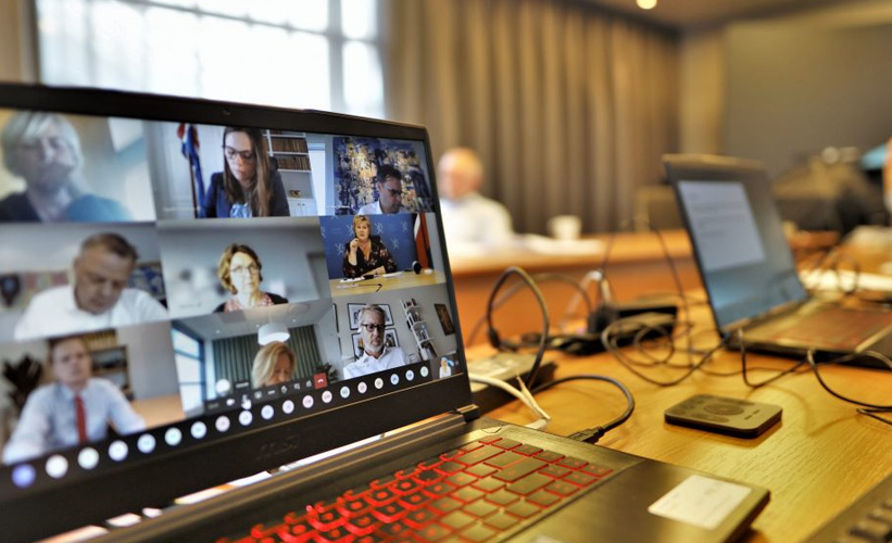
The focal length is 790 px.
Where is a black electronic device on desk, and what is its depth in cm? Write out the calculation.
Location: (725, 415)
Edges: (665, 412), (779, 419)
Apparent span = √((779 − 665)² + (419 − 412)²) = 114 px
Actual span ≈ 10.4 cm
Depth = focal length × actual span / apparent span = 790 × 10.4 / 114 = 72.1 cm
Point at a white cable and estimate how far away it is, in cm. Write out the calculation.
Location: (518, 395)
Edges: (468, 374), (549, 420)
Apparent span = √((549 − 468)² + (420 − 374)²) = 93 px
Actual span ≈ 8.8 cm
Depth = focal length × actual span / apparent span = 790 × 8.8 / 93 = 74.8 cm
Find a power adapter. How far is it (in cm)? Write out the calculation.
Location: (627, 312)
Edges: (588, 318), (676, 305)
Apparent span = √((676 − 588)² + (318 − 305)²) = 89 px
Actual span ≈ 11.5 cm
Depth = focal length × actual span / apparent span = 790 × 11.5 / 89 = 102.1 cm
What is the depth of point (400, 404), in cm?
65.7
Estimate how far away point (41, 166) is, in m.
0.529
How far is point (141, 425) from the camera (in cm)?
54.4
